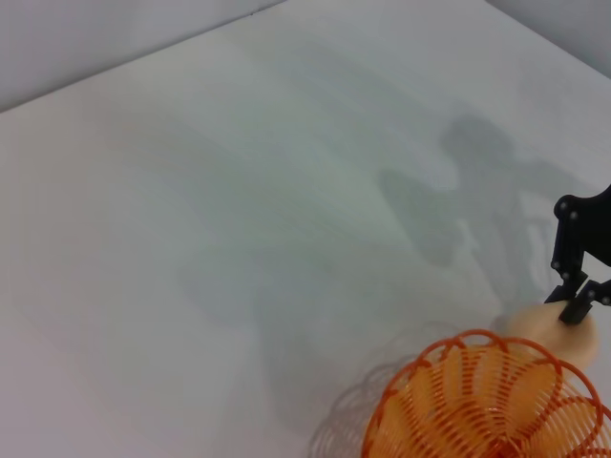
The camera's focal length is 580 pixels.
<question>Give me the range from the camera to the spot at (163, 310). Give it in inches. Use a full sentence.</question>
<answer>Along the camera's viewing axis, the spot at (163, 310) is 13.8 in out.</answer>
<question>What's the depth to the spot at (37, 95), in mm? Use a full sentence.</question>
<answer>The spot at (37, 95) has a depth from the camera of 443 mm.</answer>
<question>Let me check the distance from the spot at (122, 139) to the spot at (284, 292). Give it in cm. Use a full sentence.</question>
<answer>The spot at (122, 139) and the spot at (284, 292) sit about 16.9 cm from each other.</answer>
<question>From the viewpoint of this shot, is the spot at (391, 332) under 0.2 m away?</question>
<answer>No</answer>
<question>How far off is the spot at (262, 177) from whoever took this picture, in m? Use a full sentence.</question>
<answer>The spot at (262, 177) lies at roughly 0.451 m from the camera.</answer>
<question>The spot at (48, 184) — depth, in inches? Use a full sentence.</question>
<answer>The depth of the spot at (48, 184) is 15.1 in.</answer>
